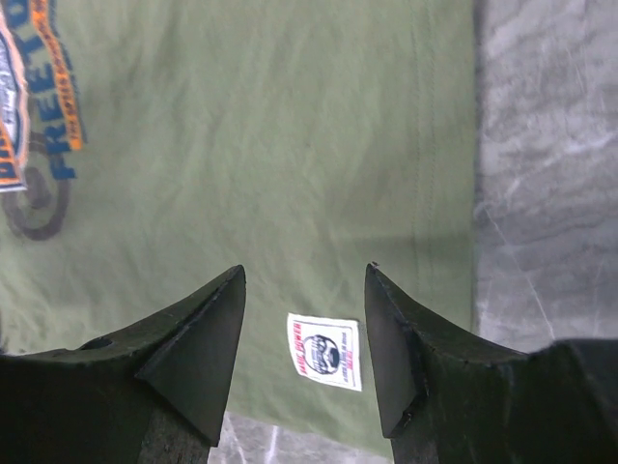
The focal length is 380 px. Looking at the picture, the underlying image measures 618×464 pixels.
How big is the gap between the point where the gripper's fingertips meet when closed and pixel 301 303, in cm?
6.2

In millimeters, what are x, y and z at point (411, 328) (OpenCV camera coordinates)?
(22, 22, 86)

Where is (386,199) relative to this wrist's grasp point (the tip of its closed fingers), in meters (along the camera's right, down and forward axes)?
(0.037, -0.032, 0.025)

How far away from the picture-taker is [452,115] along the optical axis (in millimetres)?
154

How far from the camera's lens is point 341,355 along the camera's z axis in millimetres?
203

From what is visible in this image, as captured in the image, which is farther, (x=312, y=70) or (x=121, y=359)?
(x=312, y=70)

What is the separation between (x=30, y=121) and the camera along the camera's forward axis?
0.902 feet

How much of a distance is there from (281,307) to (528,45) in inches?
6.56

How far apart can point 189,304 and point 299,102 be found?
0.377 feet

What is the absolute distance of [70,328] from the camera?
317mm

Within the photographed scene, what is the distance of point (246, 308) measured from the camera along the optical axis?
0.226m

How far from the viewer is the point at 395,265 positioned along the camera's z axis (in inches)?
7.07

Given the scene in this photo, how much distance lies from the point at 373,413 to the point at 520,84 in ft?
0.566

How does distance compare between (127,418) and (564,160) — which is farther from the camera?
(564,160)

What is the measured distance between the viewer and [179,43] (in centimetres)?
20.4

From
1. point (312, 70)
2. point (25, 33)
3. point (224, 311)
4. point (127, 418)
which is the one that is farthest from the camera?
point (25, 33)

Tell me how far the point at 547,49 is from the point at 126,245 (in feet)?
0.853

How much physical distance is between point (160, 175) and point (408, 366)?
202 millimetres

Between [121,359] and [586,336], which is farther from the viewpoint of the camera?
[586,336]

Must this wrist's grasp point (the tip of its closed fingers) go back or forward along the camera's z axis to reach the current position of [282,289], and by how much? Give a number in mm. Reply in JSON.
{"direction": "forward", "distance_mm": 62}

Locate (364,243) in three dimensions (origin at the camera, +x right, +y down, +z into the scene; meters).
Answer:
(0.023, 0.006, 0.184)

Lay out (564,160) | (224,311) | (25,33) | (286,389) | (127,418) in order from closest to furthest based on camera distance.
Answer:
(127,418)
(224,311)
(564,160)
(286,389)
(25,33)

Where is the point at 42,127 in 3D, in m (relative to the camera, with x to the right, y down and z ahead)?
(-0.198, -0.074, 0.270)

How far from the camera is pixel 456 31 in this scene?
0.146m

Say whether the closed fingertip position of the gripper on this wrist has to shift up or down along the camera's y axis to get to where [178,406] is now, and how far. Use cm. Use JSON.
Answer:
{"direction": "down", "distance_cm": 1.9}

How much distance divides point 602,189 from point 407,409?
11.8 centimetres

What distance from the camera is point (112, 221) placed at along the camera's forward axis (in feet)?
0.857
